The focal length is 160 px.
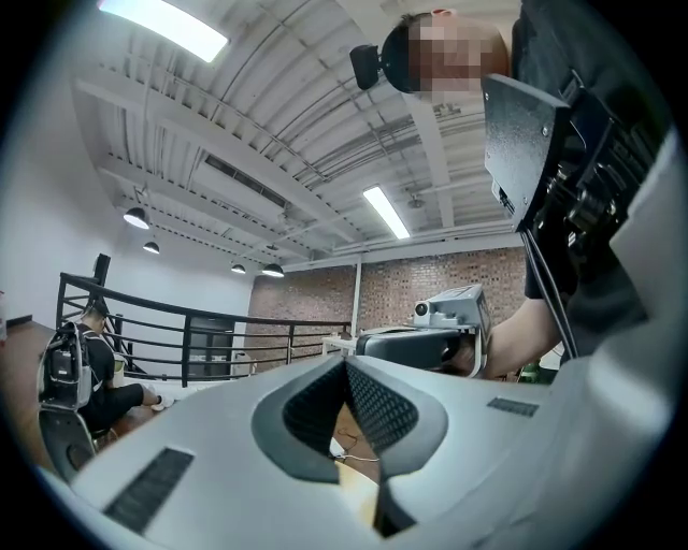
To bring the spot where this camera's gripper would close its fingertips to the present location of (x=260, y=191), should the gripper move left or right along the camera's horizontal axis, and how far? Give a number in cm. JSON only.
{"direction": "left", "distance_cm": 174.4}

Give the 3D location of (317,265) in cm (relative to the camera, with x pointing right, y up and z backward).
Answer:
(-104.7, 29.7, -587.1)

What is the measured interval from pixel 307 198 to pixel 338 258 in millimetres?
2551

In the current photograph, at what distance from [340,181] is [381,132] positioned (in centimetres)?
126.6

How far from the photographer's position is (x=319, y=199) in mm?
3521

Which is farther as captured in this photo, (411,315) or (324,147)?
(411,315)

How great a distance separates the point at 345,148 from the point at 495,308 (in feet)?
15.69

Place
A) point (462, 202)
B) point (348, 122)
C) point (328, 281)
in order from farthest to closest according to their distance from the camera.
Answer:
point (328, 281) → point (462, 202) → point (348, 122)

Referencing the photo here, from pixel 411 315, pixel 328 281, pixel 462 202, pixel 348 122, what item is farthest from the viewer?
pixel 328 281

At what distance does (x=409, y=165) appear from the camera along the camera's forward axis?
250.0 cm

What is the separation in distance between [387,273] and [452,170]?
310.4cm

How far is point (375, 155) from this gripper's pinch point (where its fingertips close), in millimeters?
3129

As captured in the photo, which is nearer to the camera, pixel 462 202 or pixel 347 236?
pixel 462 202

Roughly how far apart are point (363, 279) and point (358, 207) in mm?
2254

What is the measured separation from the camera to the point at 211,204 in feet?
10.66

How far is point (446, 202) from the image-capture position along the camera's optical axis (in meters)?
2.67

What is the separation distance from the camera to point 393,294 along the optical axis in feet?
14.76

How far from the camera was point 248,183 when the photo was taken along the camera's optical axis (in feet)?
8.68

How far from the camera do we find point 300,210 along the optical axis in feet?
12.18

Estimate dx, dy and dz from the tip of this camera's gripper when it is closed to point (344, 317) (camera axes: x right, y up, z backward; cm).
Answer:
(-6.3, -132.1, -490.0)

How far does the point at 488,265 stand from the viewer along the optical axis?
11.154ft

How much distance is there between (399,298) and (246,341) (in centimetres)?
537.6

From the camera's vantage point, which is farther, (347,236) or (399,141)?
(347,236)

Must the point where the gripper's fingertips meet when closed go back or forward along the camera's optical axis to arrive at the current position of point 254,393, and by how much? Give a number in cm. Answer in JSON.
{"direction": "back", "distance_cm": 5.6}

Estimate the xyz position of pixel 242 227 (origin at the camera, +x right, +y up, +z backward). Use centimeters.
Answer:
(-288.6, 130.4, -398.1)

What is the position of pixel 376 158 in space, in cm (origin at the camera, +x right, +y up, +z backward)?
(52.8, 201.0, -244.8)

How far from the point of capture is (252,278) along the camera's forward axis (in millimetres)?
6591
